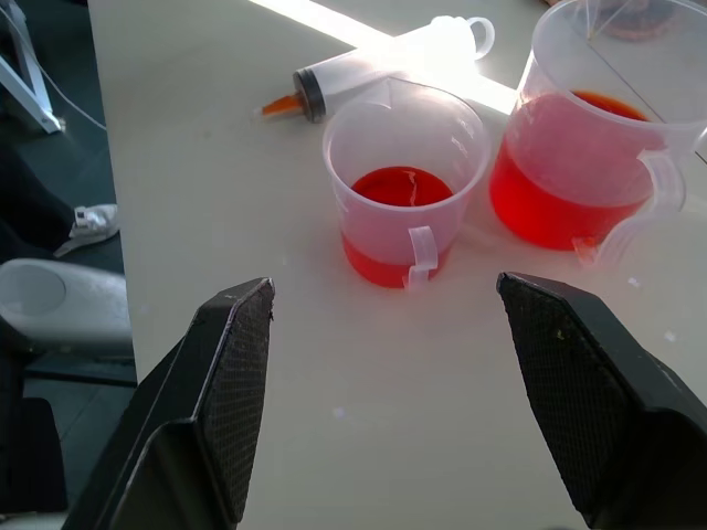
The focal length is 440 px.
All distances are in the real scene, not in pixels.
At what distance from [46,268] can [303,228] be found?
318 millimetres

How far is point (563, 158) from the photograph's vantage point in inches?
8.20

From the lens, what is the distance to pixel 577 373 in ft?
0.225

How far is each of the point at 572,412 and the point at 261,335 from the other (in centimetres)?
5.9

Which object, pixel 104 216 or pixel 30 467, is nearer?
pixel 30 467

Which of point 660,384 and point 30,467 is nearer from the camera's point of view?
point 660,384

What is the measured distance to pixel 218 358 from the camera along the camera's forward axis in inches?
2.56

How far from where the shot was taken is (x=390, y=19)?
0.375 m

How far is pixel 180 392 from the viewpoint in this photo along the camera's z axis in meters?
0.060

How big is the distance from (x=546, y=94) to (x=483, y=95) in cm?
14.5

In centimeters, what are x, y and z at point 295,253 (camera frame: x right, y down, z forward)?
(-3.4, -0.6, 27.3)

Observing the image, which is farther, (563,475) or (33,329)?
(33,329)

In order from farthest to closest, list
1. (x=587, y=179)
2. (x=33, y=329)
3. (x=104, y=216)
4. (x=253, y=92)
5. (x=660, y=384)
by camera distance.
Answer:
(x=104, y=216), (x=33, y=329), (x=253, y=92), (x=587, y=179), (x=660, y=384)

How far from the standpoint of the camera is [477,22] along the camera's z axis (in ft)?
1.076

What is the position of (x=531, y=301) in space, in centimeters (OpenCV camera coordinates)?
(3.7, 0.8, 8.6)

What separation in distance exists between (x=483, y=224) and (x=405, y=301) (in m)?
0.075

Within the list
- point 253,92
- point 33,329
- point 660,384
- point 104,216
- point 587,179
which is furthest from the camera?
point 104,216

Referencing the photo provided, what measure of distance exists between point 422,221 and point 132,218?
20.6 cm

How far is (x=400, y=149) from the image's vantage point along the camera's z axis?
0.810 feet

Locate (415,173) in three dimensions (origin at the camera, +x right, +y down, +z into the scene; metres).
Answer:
(0.039, -0.052, 0.254)

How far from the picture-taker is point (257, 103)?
0.334 m

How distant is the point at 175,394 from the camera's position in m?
0.060
